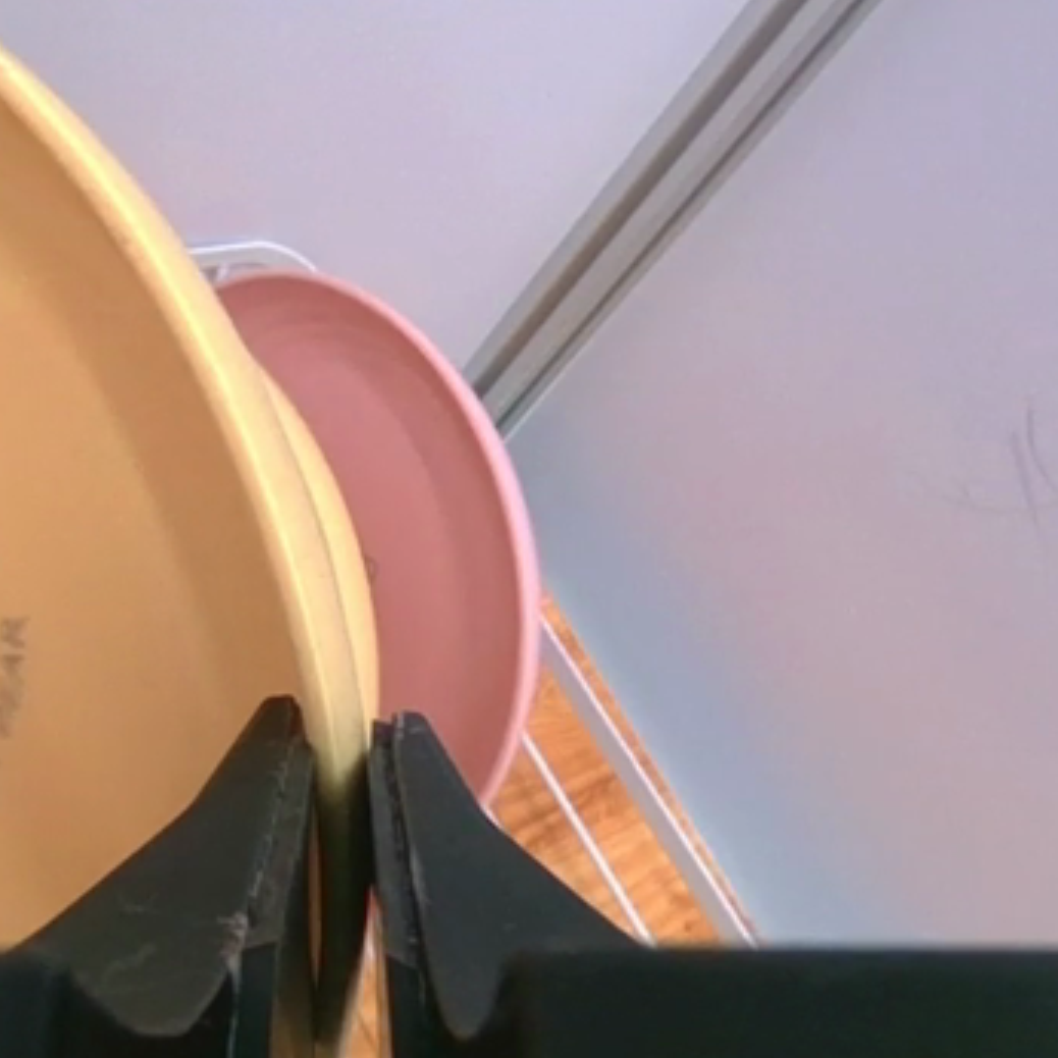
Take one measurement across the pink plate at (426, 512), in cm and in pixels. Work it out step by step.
Physical span ≈ 15.1 cm
Edges: (324, 276), (513, 757)
Span in the image = √((513 − 324)² + (757 − 276)²) = 517 px
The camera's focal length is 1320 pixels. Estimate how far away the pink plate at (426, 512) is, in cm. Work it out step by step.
Distance from the camera = focal length × physical span ÷ span in the image = 1320 × 15.1 ÷ 517 = 38.6 cm
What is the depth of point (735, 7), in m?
0.544
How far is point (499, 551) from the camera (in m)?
0.372
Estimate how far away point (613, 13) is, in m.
0.513
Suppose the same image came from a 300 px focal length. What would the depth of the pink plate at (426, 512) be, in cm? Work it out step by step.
Distance from the camera = focal length × physical span ÷ span in the image = 300 × 15.1 ÷ 517 = 8.8 cm
